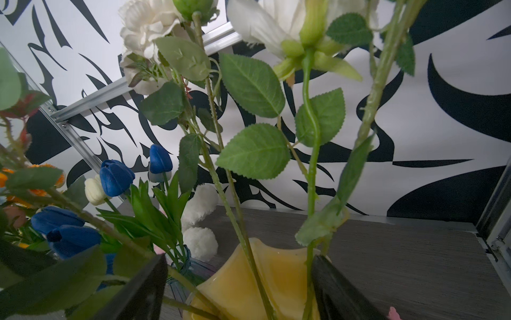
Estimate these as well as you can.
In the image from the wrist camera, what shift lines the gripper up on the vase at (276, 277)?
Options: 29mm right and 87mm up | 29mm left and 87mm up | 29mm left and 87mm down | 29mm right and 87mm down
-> 29mm right and 87mm down
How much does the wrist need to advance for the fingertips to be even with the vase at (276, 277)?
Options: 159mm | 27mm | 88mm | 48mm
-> 48mm
